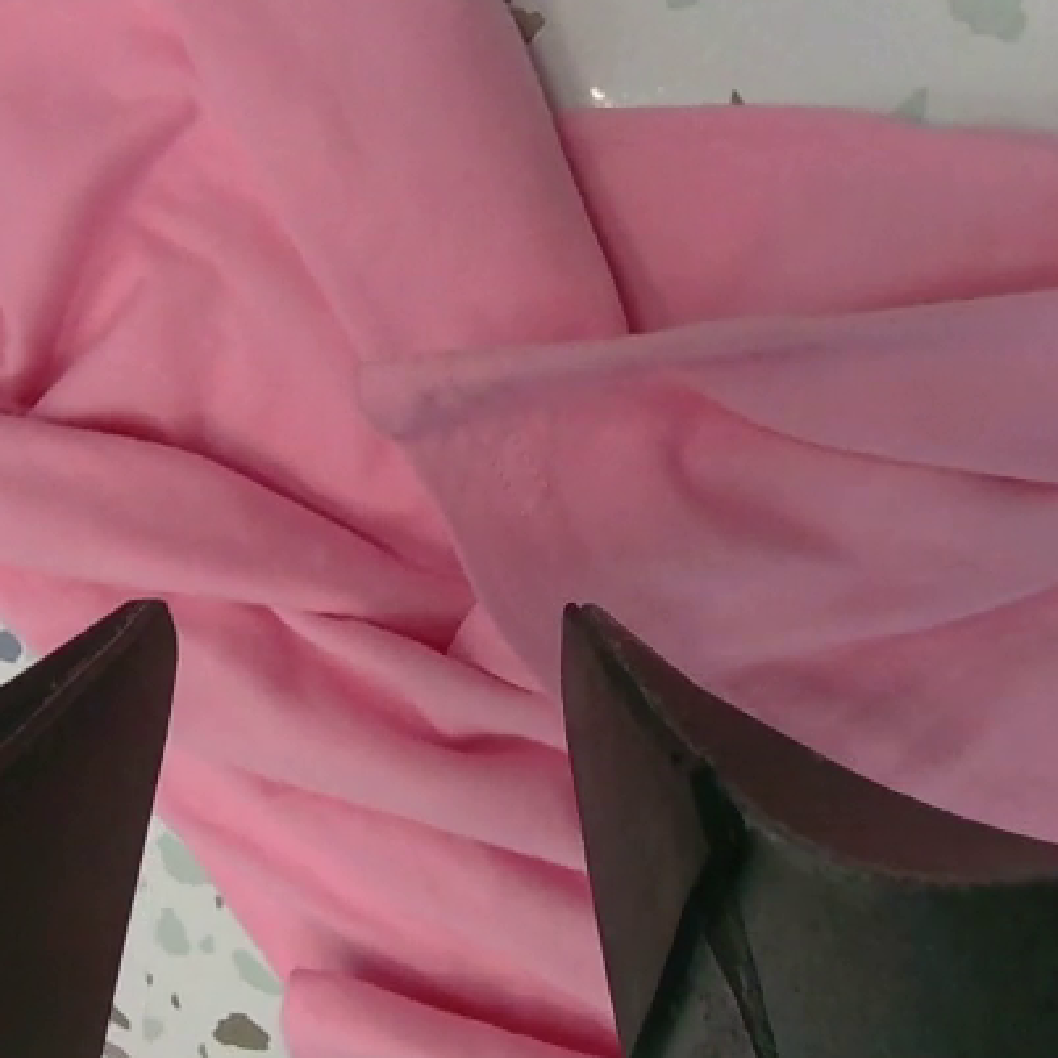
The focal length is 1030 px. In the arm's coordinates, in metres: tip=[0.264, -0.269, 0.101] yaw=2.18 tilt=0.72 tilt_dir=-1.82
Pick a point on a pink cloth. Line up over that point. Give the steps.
Pink cloth: at (98, 182)
Spot straight below the gripper: (522, 503)
Offset right in the picture ≈ -0.132 m
Offset up in the picture ≈ 0.053 m
Picture right, in the arm's axes = (cos(yaw), sin(yaw)) = (cos(2.18), sin(2.18)) = (-0.572, 0.820)
Picture up, in the arm's axes = (-sin(yaw), cos(yaw)) = (-0.820, -0.572)
Move = offset right · picture right + offset up · picture up = -0.132 · (-0.572, 0.820) + 0.053 · (-0.820, -0.572) = (0.032, -0.139) m
New position = tip + move = (0.264, -0.269) + (0.032, -0.139) = (0.296, -0.408) m
Length of the move = √(0.032² + (-0.139)²) = 0.143 m
Already lined up (within 0.02 m)? 0.143 ≥ 0.02, so no
